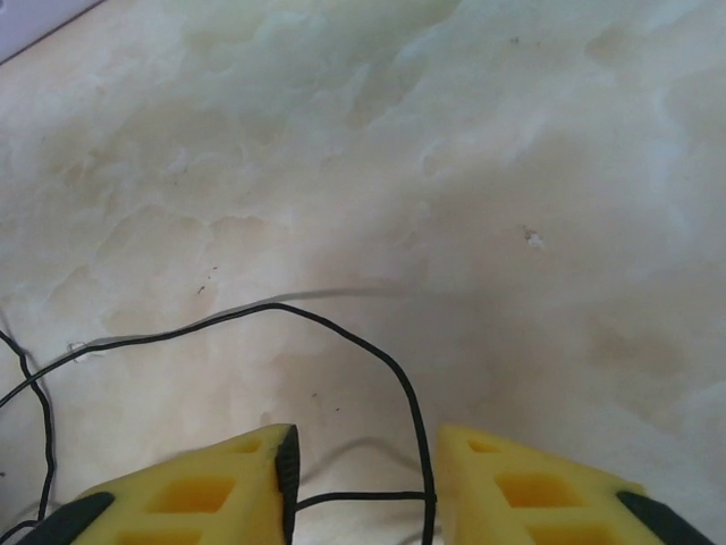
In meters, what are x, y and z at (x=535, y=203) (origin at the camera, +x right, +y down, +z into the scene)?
(0.047, -0.020, 0.121)

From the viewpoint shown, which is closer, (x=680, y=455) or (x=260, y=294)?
(x=680, y=455)

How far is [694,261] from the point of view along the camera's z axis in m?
0.108

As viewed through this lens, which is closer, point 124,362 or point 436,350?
point 436,350

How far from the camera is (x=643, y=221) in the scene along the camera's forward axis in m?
0.113

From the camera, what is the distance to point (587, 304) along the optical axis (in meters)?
0.114

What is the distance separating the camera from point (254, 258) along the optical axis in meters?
0.141

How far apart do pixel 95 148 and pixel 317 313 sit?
0.111m

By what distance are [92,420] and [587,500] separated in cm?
15.2

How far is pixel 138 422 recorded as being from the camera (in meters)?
0.144

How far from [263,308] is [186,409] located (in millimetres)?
41

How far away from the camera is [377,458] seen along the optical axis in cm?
12.2

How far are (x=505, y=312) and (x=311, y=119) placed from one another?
85mm

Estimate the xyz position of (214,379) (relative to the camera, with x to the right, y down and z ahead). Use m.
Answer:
(-0.046, 0.032, 0.139)

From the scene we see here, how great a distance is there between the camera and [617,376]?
10.9 centimetres

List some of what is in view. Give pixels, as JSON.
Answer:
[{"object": "single strand", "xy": [272, 305]}]

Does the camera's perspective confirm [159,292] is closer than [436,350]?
No

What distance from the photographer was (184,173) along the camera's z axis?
0.154m
